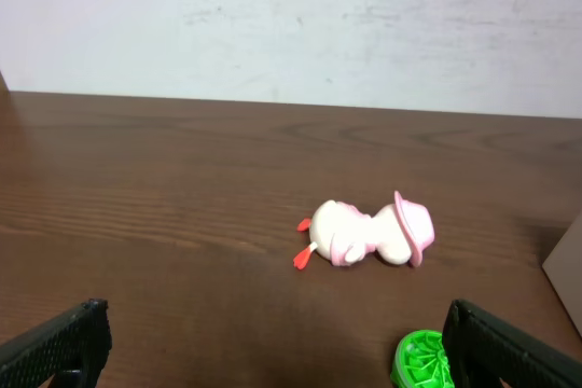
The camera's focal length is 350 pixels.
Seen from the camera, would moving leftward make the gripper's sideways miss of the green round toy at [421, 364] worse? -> Yes.
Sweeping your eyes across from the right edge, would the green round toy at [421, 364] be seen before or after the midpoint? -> Before.
